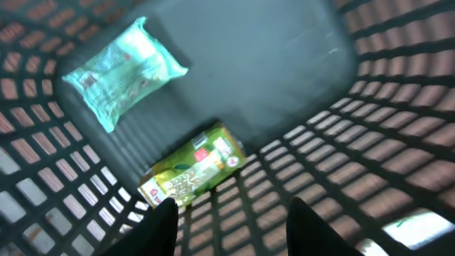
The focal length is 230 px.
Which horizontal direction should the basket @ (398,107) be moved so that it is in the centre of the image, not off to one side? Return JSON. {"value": "left"}
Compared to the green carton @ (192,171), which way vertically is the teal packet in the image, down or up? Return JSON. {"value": "up"}
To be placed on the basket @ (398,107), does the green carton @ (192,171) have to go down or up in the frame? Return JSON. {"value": "up"}
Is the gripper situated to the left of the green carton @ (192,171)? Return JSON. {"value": false}
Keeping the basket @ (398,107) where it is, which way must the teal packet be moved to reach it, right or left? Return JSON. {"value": "right"}
